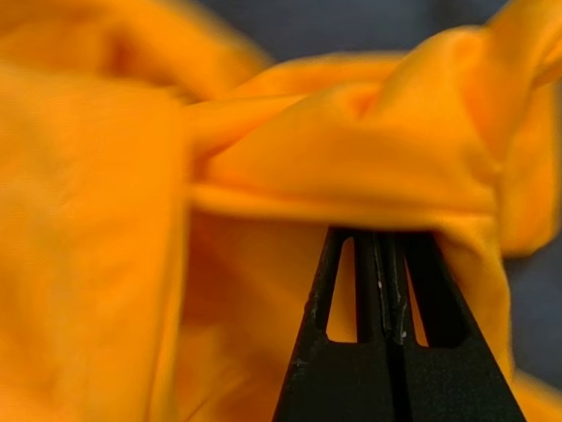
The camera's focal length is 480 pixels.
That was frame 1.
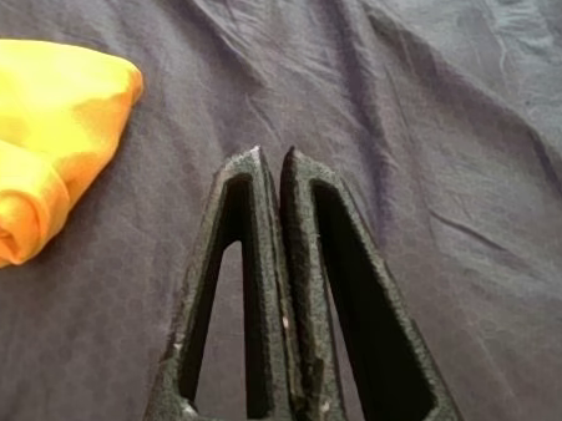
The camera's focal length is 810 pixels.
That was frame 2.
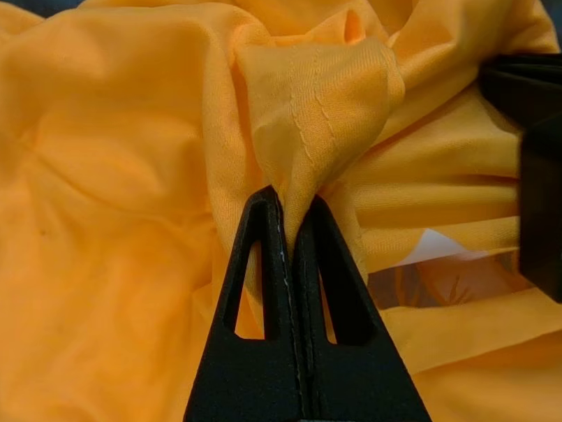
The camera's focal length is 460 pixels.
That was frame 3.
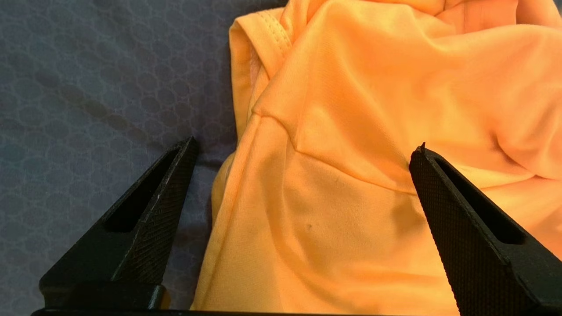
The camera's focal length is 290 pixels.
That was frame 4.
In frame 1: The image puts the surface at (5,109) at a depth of 13 cm.
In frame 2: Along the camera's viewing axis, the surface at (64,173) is 32 cm out.
